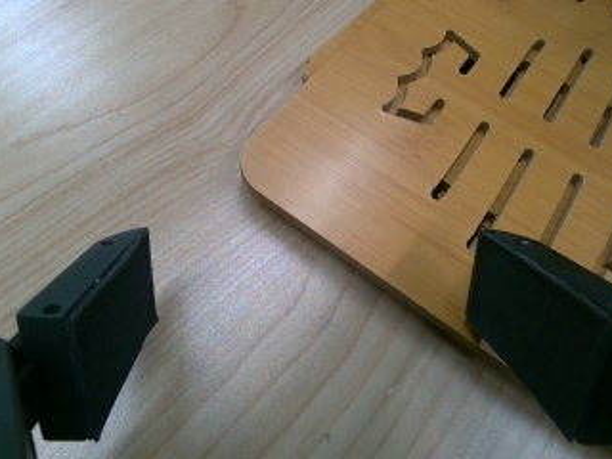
distance the spot at (94, 385) to the spot at (431, 213) (millimetres): 95
the spot at (339, 423) or the spot at (132, 81) farther away: spot at (132, 81)
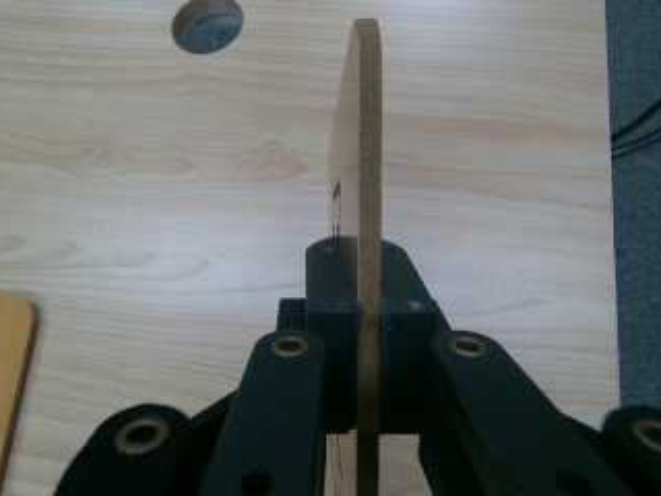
distance the spot at (164, 342) to the spot at (436, 416) (millimetres): 199
the spot at (436, 416) or the spot at (248, 85) farther away: spot at (248, 85)
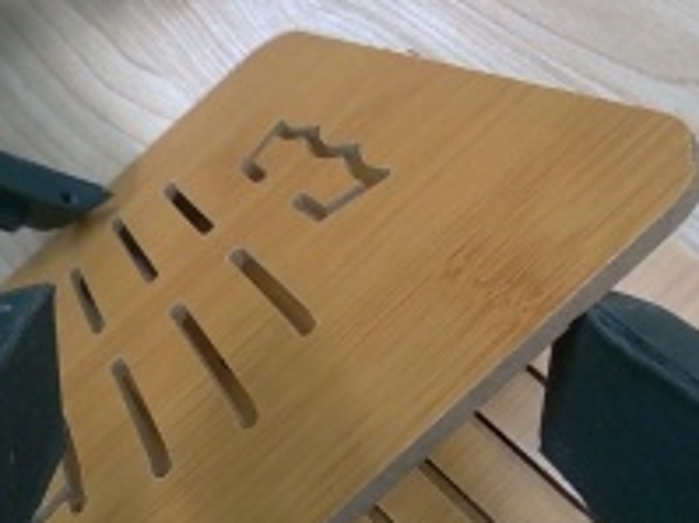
distance the spot at (156, 279) to the spot at (588, 71) (millimetres): 117
the spot at (588, 71) or the spot at (156, 279) farther away: spot at (588, 71)
